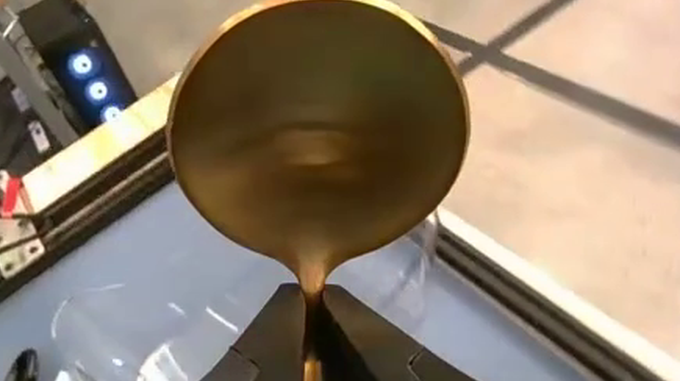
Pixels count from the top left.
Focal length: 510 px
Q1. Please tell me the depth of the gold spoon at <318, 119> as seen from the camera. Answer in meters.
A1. Maybe 0.109 meters.

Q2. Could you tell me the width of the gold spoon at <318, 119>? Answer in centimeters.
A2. I'd estimate 5.8 centimeters.

